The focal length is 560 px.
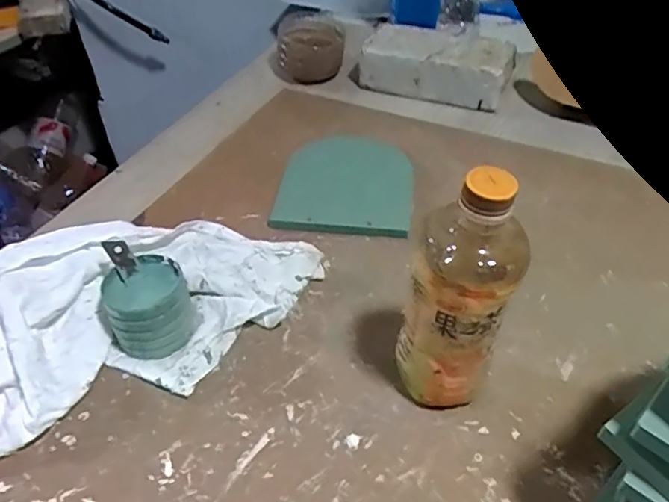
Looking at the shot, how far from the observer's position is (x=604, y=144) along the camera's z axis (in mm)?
745

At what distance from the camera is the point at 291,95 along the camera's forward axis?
2.598ft

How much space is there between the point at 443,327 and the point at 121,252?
27.6cm

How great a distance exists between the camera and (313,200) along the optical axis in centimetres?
59.9

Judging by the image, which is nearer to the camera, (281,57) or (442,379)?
(442,379)

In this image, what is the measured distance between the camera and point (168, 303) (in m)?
0.44

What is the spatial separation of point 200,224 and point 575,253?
1.261 ft

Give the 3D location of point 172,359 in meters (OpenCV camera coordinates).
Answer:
(-0.137, 0.092, 0.477)

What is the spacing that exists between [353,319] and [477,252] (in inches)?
8.01

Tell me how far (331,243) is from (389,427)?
0.722 feet

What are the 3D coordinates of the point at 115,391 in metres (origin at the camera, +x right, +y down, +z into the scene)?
(-0.179, 0.115, 0.461)

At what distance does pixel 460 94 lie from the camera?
79.2cm

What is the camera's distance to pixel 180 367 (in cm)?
46.8

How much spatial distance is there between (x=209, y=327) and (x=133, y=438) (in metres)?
0.11

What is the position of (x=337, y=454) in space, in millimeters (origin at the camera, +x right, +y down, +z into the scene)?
(2, 151, 419)

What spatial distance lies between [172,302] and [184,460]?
11.9 centimetres

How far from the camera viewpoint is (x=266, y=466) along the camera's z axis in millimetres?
412

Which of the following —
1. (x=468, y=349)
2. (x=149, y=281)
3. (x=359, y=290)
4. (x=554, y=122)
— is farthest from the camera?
(x=554, y=122)

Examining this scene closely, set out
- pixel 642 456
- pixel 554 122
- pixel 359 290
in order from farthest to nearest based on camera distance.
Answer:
1. pixel 554 122
2. pixel 359 290
3. pixel 642 456

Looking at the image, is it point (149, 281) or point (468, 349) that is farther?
point (149, 281)

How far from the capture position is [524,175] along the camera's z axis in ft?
2.23

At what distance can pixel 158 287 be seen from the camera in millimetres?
466

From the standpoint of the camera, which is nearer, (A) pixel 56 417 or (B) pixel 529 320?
(A) pixel 56 417
